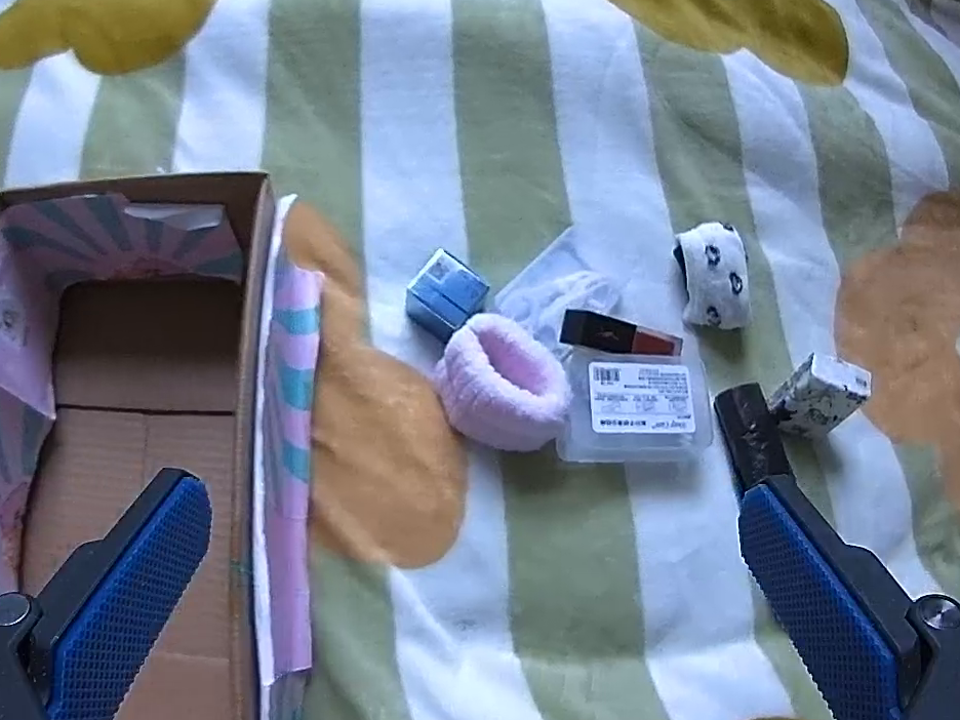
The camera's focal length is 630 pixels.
If the left half of the photo were blacked out, could you still see the part of the cardboard box at (137, 330)?
Answer:
no
If someone looks at a mirrored copy of this photo, which side, right or left, should they search for the cardboard box at (137, 330)?
Answer:
right
